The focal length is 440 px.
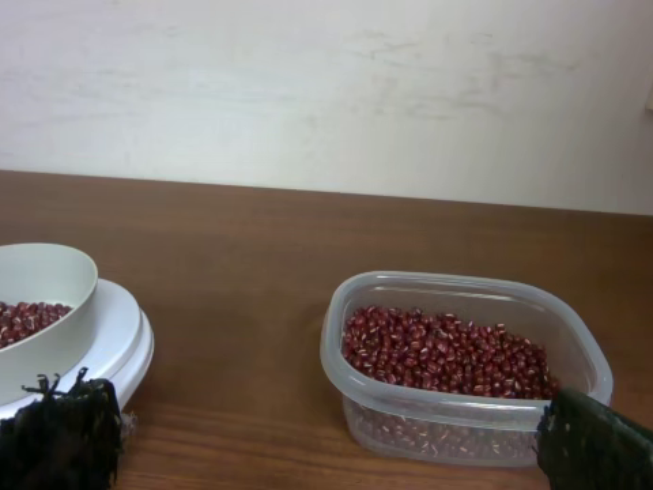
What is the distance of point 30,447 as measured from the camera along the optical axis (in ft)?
0.23

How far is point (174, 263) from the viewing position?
458mm

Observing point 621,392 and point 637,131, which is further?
point 637,131

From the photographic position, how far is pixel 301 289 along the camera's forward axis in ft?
1.39

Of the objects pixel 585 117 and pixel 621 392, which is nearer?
pixel 621 392

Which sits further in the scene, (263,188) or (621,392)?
(263,188)

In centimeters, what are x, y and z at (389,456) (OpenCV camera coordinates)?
(3.9, 13.1, 27.1)

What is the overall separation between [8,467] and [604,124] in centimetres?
65.0

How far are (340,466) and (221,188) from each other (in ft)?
1.47

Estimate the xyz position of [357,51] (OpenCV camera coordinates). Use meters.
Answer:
(0.038, -0.236, 0.536)

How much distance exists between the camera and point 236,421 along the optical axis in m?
0.29

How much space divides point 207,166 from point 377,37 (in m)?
0.29

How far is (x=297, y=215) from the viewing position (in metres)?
0.56

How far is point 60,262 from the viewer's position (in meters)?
0.31

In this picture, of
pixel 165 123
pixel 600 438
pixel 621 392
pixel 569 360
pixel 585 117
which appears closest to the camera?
pixel 600 438

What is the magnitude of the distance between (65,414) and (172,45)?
1.876 ft

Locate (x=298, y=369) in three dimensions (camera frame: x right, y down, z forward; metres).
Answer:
(-0.021, 0.094, 0.333)

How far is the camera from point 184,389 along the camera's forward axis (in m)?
0.31

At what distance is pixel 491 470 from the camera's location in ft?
0.87

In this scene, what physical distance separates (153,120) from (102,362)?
415 millimetres

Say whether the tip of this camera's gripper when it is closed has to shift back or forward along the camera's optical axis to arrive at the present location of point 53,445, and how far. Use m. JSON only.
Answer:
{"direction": "back", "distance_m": 0.021}

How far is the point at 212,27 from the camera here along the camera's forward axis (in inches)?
21.25

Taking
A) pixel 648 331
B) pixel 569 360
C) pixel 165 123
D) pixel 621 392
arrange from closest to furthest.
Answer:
pixel 569 360
pixel 621 392
pixel 648 331
pixel 165 123

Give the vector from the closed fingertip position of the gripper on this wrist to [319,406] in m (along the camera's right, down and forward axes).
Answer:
(-0.007, 0.076, 0.210)

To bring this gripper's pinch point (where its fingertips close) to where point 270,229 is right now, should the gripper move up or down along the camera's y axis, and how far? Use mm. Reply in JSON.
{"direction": "up", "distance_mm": 53}

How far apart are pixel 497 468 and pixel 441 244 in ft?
0.93

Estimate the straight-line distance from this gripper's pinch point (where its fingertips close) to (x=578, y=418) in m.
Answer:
0.05
